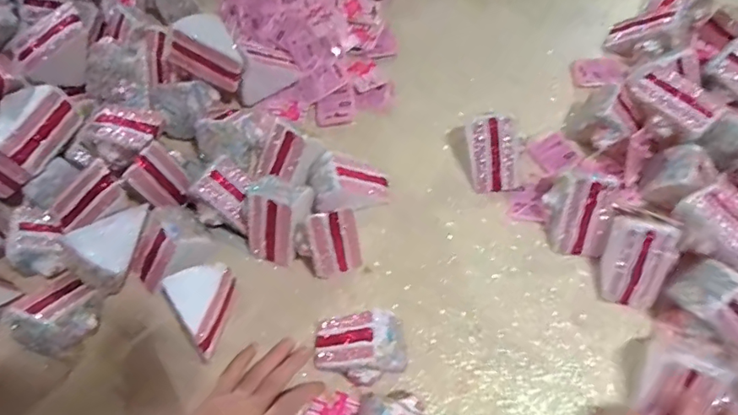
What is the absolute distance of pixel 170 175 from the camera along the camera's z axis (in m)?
0.547

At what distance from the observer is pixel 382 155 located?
0.584 meters

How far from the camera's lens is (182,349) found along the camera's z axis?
50.6 cm

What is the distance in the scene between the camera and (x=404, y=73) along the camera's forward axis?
636mm

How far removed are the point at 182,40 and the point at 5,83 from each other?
185 millimetres

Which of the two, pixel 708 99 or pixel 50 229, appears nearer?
pixel 50 229

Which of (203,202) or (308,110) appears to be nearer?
(203,202)

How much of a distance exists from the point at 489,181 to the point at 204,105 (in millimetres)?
339

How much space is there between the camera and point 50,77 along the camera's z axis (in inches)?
21.65

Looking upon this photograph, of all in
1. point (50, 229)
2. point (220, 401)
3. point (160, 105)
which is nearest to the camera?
point (220, 401)

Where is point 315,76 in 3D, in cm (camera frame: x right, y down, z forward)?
(-6.7, -16.5, 62.4)

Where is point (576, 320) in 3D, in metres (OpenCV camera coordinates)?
(0.215, 0.118, 0.514)

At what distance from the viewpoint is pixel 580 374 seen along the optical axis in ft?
1.603

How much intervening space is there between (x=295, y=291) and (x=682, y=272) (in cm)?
39.9

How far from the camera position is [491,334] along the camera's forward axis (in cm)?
51.9

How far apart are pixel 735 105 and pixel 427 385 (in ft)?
1.585

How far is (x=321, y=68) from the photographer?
24.60 inches

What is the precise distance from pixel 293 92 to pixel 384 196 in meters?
0.182

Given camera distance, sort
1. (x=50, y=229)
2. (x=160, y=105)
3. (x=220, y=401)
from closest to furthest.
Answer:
(x=220, y=401) → (x=50, y=229) → (x=160, y=105)

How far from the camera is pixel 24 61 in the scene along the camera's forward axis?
1.779ft

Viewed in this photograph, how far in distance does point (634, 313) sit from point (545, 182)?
165mm

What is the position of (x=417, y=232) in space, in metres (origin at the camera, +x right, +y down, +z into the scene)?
(0.055, 0.028, 0.566)

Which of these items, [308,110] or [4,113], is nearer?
[4,113]
